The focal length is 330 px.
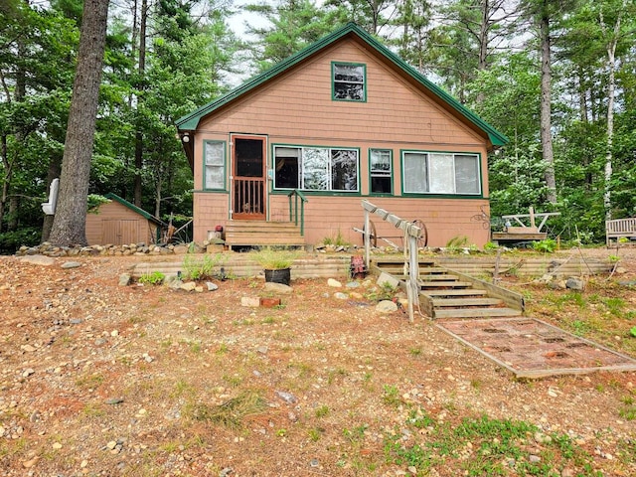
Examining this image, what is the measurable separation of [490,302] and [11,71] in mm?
13789

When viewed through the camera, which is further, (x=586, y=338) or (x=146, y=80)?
(x=146, y=80)

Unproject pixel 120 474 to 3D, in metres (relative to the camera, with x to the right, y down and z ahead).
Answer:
(-1.11, 1.33, 1.84)

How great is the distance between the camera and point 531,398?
2.59 m

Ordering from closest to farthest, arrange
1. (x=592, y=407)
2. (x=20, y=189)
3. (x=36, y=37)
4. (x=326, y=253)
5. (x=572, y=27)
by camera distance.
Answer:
(x=592, y=407), (x=326, y=253), (x=36, y=37), (x=20, y=189), (x=572, y=27)

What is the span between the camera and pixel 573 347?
3.48m

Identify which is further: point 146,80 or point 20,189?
point 146,80

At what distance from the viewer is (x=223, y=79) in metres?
23.0

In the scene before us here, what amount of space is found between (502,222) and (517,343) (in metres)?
11.5

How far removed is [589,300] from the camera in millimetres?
4945

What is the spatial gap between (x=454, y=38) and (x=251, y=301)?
24.1 meters

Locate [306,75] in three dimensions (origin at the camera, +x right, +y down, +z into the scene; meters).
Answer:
(-0.33, -4.72, 9.47)

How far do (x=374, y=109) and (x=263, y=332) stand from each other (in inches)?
321

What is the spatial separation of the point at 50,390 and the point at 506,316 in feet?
16.4

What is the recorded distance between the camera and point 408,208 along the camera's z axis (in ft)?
32.0

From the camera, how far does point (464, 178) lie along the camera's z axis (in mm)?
10133

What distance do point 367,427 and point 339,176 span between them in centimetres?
793

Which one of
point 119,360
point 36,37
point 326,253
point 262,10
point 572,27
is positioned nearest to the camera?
point 119,360

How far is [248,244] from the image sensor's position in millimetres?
7430

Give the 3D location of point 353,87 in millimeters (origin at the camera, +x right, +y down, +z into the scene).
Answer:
(1055, -4503, 9812)

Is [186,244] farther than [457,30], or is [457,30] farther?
[457,30]

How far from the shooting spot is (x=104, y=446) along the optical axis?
6.67ft

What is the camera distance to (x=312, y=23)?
20344mm
